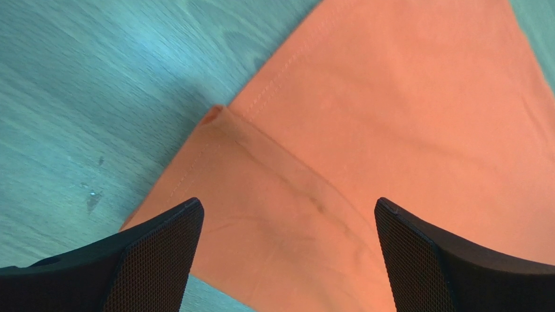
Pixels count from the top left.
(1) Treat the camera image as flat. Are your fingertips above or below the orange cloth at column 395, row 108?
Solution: below
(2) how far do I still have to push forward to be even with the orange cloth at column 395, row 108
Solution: 4.4 in
